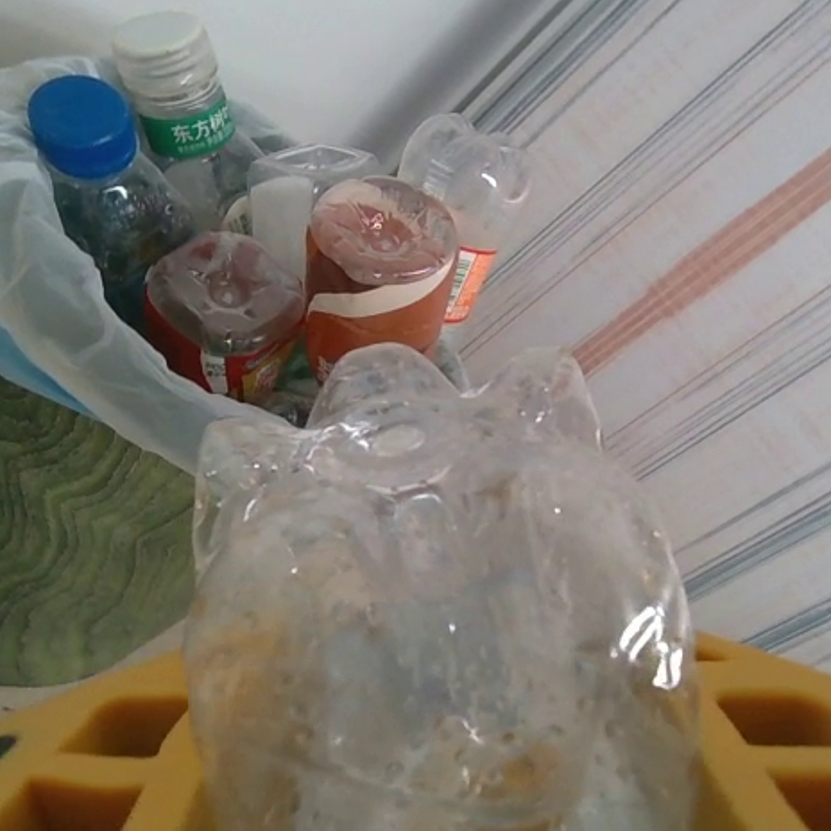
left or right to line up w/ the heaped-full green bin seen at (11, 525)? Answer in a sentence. It's left for the heaped-full green bin seen at (11, 525).
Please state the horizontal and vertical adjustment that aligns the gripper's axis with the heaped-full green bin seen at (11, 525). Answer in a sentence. The alignment correction needed for the heaped-full green bin seen at (11, 525) in the tool frame is 0.183 m left and 0.100 m down.
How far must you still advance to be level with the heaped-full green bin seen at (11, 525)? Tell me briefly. Around 0.161 m to go.
